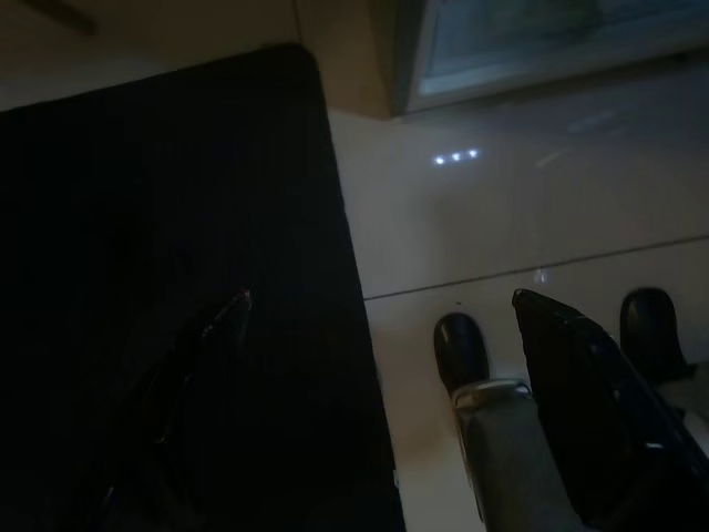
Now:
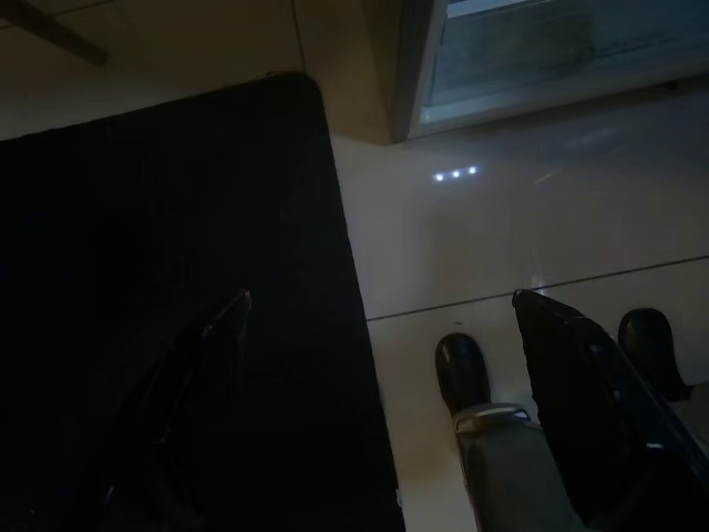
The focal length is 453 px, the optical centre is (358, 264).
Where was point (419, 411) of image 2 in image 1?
[417, 392]
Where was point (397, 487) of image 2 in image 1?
[394, 468]
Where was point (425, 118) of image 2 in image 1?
[425, 90]
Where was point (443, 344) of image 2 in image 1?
[442, 323]
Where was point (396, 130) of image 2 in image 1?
[394, 103]
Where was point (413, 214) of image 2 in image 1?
[412, 191]
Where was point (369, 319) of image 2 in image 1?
[367, 299]
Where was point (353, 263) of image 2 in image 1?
[351, 241]
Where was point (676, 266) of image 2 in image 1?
[681, 245]
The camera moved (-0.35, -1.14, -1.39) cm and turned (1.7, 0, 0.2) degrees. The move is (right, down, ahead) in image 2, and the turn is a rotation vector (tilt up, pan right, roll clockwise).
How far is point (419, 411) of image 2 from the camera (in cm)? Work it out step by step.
In image 1: (417, 392)
Lens distortion: small
With the camera's turn undone = (417, 392) rotated by (-1.7, 0, -0.2) degrees = (418, 406)
Shift in y = 406 - 411 = -5 px, too small to triangulate
Estimated depth ~ 62.0 cm
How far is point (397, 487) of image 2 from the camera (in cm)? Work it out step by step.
In image 1: (394, 468)
Lens distortion: small
With the camera's turn undone = (394, 468) rotated by (-1.7, 0, -0.2) degrees = (395, 484)
Shift in y = 484 - 487 = -3 px, too small to triangulate
Estimated depth ~ 61.5 cm
